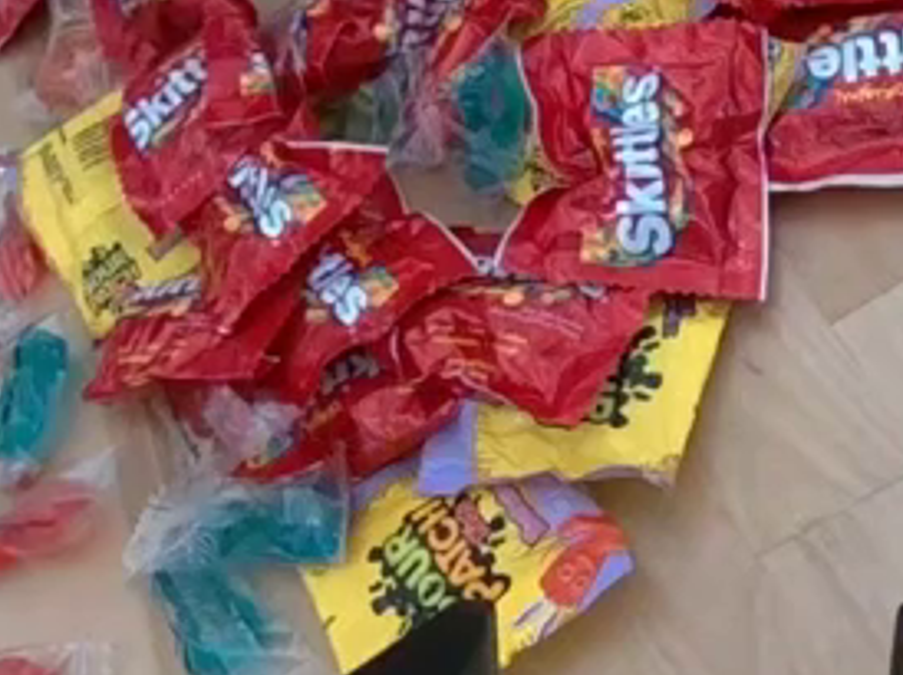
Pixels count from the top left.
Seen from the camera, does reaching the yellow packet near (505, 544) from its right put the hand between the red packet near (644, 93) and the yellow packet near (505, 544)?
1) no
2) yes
2
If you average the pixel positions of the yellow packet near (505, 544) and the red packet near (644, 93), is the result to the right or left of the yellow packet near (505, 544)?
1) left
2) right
2
